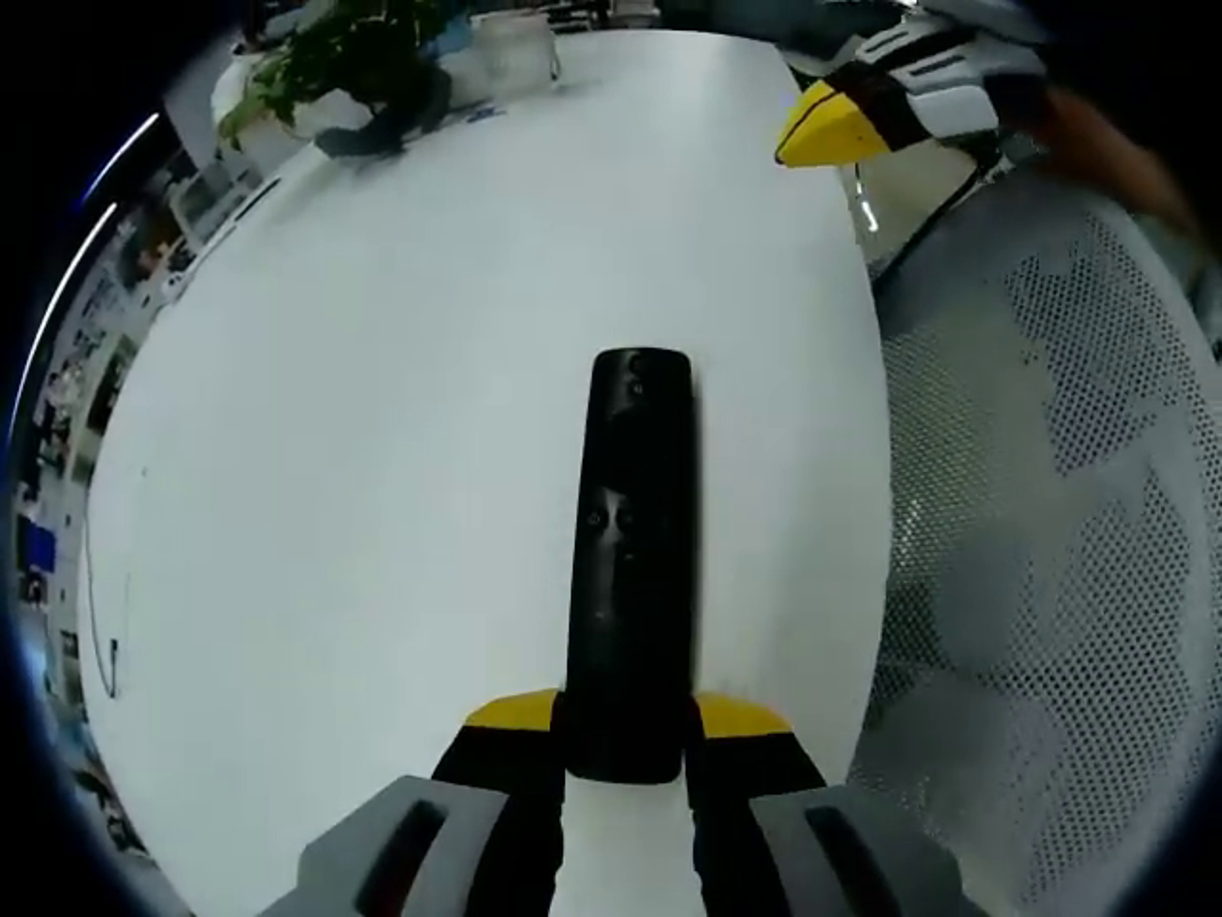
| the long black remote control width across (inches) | 1.4 |
